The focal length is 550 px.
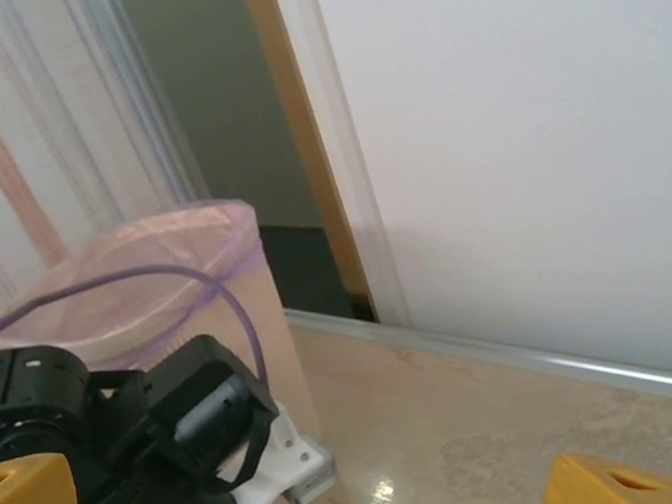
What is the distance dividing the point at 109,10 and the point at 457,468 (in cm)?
77.0

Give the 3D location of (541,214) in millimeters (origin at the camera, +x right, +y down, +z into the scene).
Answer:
(245, -44, 678)

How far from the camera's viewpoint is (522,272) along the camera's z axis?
73.5 cm

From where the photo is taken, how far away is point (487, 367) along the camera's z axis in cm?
70.5

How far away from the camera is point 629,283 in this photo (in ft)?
2.146

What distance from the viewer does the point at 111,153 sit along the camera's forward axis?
2.723ft

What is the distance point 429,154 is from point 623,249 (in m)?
0.254

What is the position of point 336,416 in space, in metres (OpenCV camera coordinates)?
(0.001, 0.213, 0.705)

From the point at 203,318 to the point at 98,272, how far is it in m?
0.239

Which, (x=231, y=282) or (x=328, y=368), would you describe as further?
(x=328, y=368)

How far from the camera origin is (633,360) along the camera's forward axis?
2.308 feet

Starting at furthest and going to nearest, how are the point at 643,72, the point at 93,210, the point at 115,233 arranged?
the point at 93,210 → the point at 115,233 → the point at 643,72

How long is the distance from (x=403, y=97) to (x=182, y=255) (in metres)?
0.337

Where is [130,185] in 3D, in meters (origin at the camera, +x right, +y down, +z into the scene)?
(-0.323, -0.104, 0.856)

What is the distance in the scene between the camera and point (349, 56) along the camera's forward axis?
0.722m

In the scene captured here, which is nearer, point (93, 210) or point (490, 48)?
point (490, 48)

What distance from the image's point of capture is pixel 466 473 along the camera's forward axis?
0.572 meters

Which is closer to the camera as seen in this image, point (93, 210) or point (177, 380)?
point (177, 380)

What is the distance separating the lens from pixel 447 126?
0.690 metres

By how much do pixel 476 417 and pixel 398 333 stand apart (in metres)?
0.212

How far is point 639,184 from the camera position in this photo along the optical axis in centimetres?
59.2

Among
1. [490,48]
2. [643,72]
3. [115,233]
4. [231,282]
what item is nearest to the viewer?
[231,282]

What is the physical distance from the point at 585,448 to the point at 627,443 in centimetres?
3.9
